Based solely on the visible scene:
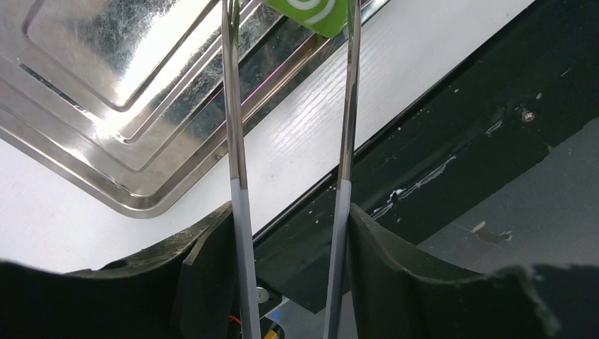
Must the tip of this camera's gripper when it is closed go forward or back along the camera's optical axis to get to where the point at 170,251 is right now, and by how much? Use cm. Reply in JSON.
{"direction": "back", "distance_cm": 6.6}

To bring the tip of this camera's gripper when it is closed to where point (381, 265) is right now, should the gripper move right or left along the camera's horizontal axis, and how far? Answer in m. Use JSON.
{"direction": "right", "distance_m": 0.025}

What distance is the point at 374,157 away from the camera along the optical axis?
29.7cm

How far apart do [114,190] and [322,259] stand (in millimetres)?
232

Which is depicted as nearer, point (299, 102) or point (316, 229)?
point (299, 102)

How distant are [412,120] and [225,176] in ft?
0.608

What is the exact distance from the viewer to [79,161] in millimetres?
284

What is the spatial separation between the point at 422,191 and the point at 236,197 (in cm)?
23.9

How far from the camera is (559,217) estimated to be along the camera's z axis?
0.343 m

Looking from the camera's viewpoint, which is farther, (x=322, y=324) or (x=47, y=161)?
(x=322, y=324)

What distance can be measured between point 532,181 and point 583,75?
0.351 ft

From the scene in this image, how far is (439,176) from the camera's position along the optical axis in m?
0.308

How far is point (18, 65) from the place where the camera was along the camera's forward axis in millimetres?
241

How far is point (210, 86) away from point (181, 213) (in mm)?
142

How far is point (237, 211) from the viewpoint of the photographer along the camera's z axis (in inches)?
5.10

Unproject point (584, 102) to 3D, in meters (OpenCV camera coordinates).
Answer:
(0.253, -0.063, 0.274)

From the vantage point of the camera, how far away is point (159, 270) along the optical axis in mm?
67

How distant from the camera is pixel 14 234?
32.7 cm

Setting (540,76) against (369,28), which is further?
(540,76)

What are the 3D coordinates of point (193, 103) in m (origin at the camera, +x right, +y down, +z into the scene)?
(-0.095, -0.060, 0.263)

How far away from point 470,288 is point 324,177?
0.267m

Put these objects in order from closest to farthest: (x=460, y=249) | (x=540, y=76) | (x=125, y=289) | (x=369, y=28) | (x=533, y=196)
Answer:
1. (x=125, y=289)
2. (x=369, y=28)
3. (x=540, y=76)
4. (x=533, y=196)
5. (x=460, y=249)

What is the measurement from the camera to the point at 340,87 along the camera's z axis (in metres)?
0.263

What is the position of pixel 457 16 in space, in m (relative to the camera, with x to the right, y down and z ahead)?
(0.120, -0.123, 0.238)

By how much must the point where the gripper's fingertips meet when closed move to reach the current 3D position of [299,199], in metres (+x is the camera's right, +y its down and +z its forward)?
(0.000, 0.011, 0.170)

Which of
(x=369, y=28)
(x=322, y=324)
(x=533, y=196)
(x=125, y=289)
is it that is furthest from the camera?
(x=322, y=324)

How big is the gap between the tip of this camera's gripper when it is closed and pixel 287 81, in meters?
0.136
